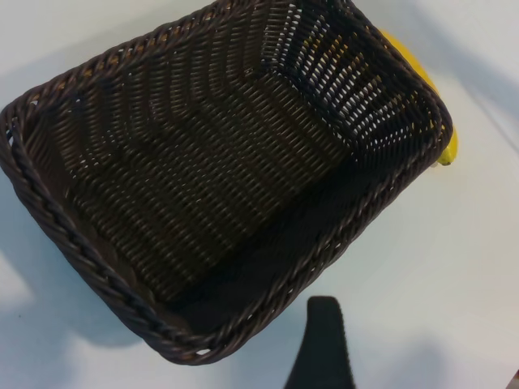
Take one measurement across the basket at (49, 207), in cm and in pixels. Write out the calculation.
Real size ≈ 14.4 cm
Edge pixels: (130, 40), (330, 265)
Size in the image = √((330 − 130)² + (265 − 40)²) = 301 px
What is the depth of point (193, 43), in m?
0.227
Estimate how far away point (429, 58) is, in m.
0.358
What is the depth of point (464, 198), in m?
0.313
